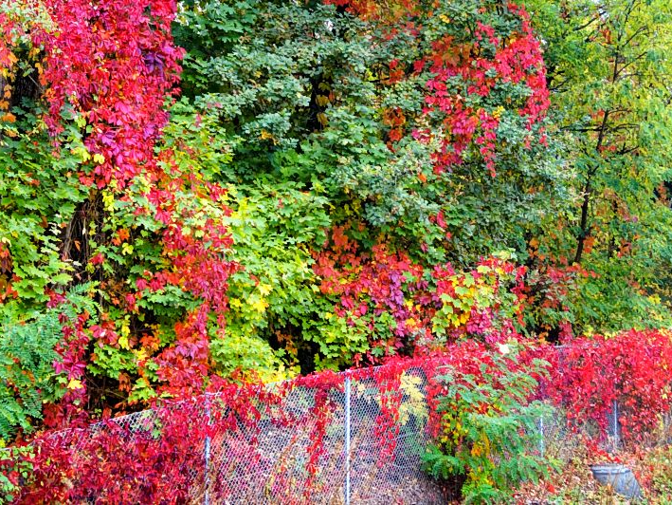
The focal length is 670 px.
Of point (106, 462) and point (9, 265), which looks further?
point (9, 265)

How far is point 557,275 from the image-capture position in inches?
507

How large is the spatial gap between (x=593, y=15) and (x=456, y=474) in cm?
1104

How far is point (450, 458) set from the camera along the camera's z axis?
7.53 m

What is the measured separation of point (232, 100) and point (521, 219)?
5391 millimetres

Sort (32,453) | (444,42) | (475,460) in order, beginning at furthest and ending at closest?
(444,42) → (475,460) → (32,453)

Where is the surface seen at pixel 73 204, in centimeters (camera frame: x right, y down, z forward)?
(-271, -49, 689)

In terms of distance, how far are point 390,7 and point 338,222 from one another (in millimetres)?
4213

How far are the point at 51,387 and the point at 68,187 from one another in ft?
6.78

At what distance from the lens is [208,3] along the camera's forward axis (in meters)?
9.82

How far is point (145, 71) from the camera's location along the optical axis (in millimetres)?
7634

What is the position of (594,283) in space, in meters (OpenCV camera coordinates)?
(5.68, 0.68, 14.76)

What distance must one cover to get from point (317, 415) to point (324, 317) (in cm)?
236

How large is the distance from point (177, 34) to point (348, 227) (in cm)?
375

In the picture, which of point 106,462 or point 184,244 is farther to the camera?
point 184,244

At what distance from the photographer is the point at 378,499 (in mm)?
7247

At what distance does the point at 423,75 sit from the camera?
1103 centimetres

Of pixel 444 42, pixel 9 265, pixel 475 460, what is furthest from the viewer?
pixel 444 42

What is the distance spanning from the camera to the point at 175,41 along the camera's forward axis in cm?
979

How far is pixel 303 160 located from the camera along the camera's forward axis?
9683 mm

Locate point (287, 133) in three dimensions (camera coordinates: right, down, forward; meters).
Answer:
(-0.74, -1.83, 10.27)

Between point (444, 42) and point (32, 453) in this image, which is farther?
point (444, 42)

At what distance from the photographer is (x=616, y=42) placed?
1405cm
